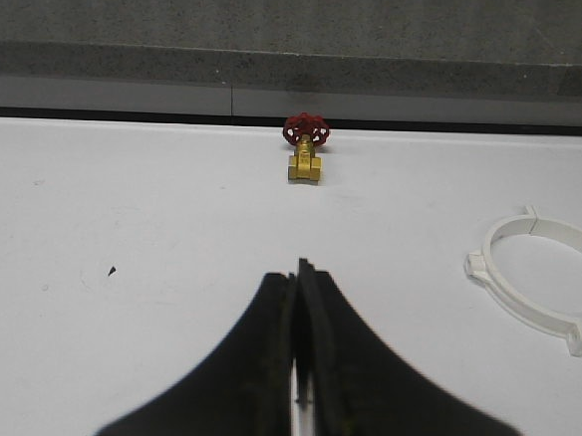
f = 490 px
- sensor-to-point at (45, 300) distance: 15.5 inches
- closer one (the point at (81, 118), the point at (80, 421)): The point at (80, 421)
- farther one between the point at (400, 195) and the point at (201, 341): The point at (400, 195)
- depth of the point at (121, 112): 23.1 inches
- line length the point at (81, 118) to the point at (45, 300): 10.6 inches
